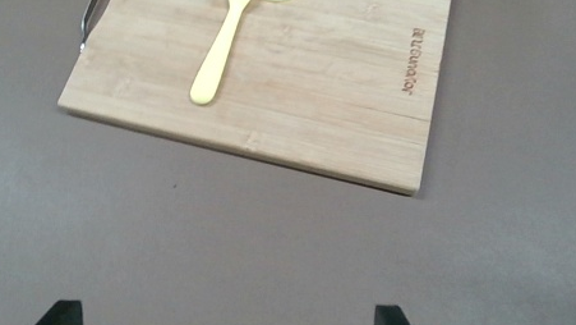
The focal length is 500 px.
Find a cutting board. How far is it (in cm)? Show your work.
Position in the image: (326, 92)
Edge pixels: (105, 14), (435, 80)
Size in the image = sqrt((435 - 105)^2 + (80 - 14)^2) = 337 px
True size: about 32.1 cm
Depth = focal length * true size / size in the image = 500 * 32.1 / 337 = 47.6 cm
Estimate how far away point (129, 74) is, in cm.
46.0
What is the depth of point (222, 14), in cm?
47.8
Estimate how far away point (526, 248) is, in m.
0.395
